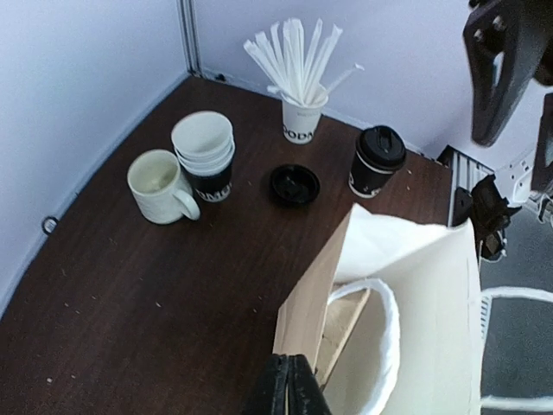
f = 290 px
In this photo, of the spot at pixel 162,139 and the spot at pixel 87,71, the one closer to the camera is the spot at pixel 87,71.
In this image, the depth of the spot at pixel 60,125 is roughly 0.420 meters.
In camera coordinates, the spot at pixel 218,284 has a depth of 0.435 meters.
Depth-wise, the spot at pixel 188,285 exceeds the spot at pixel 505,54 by 0.340 meters.
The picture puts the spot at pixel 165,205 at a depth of 0.434 meters.
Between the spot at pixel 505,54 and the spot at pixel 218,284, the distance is 0.437 meters.
